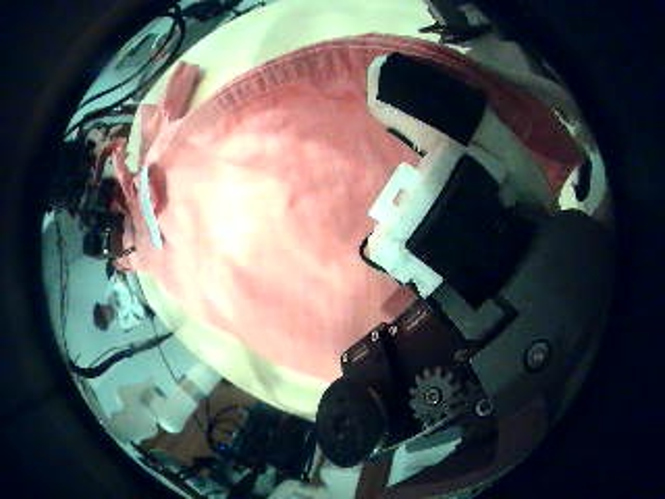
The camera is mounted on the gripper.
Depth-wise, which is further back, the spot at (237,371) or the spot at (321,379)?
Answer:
the spot at (237,371)
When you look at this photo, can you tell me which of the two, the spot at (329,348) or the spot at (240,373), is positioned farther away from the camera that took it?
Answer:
the spot at (240,373)
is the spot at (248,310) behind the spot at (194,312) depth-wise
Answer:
no
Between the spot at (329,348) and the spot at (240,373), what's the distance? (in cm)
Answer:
approximately 25.7 cm
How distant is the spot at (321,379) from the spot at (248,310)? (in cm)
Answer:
approximately 12.0 cm
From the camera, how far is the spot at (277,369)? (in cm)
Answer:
approximately 17.1 cm
